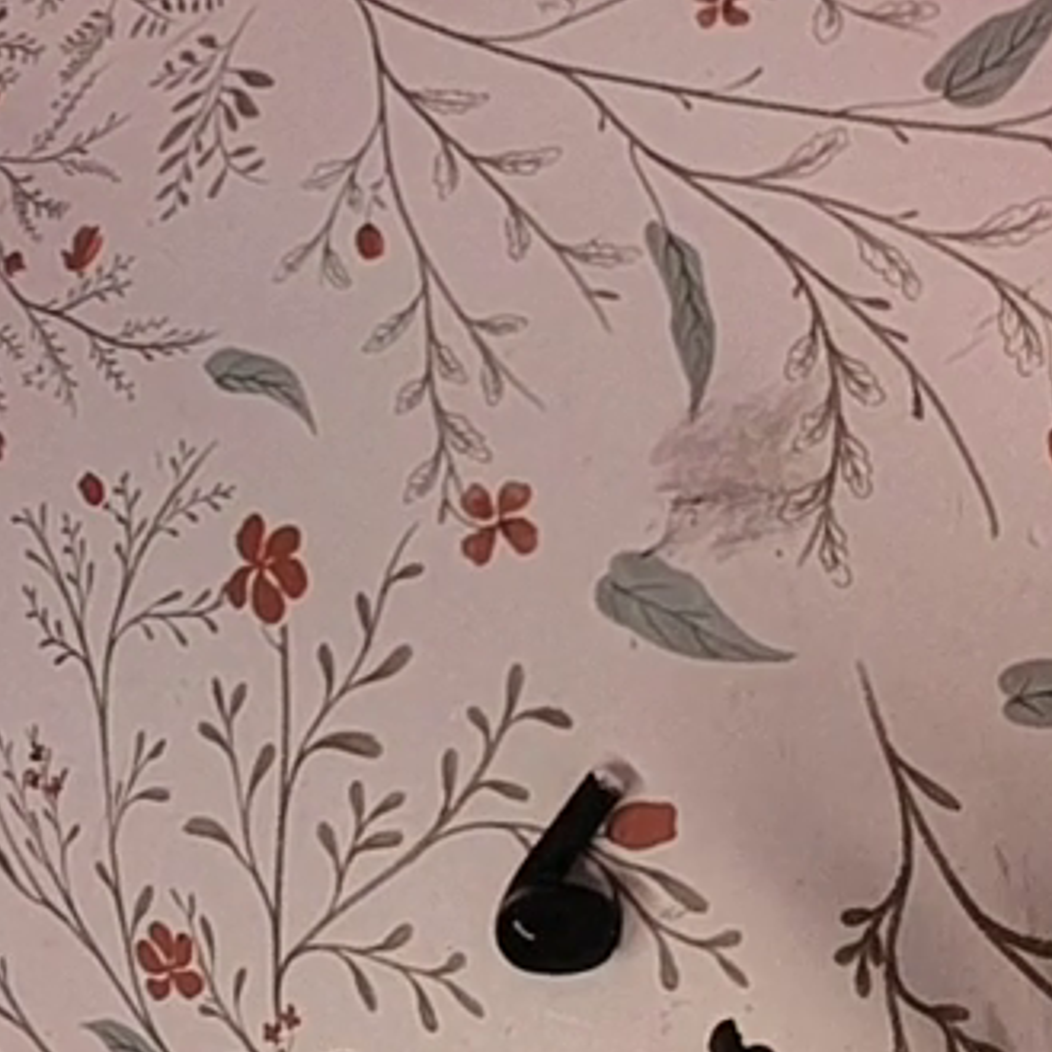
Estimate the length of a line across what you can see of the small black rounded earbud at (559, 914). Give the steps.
Physical size ≈ 2.4 cm
Edge pixels: (559, 816), (559, 973)
Apparent size = 973 - 816 = 157 px
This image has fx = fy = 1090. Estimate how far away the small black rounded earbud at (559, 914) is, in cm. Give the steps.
Distance from the camera = focal length · physical size / apparent size = 1090 · 2.4 / 157 = 16.7 cm
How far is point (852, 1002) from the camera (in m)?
0.143
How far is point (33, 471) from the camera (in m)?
0.223
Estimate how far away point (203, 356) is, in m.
0.210
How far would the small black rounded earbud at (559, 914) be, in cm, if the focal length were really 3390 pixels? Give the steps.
Distance from the camera = focal length · physical size / apparent size = 3390 · 2.4 / 157 = 51.8 cm
